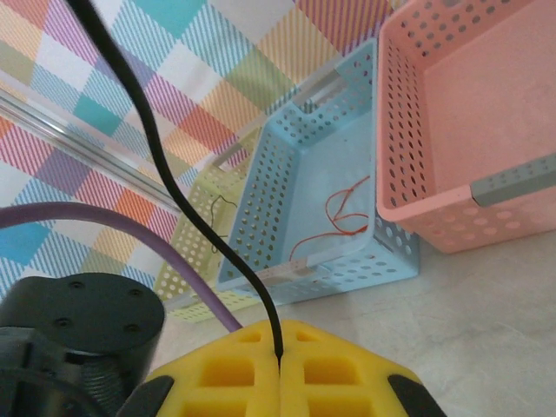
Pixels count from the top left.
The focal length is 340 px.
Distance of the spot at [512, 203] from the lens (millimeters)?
210 mm, roughly.
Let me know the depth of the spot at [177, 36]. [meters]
Close to 0.520 m.
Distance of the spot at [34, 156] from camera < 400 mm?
no
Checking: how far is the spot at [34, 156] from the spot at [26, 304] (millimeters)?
Just about 751 mm.
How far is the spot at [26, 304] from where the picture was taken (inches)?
Somewhere near 5.6 in.
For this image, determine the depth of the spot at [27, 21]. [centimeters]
56.1 cm from the camera.
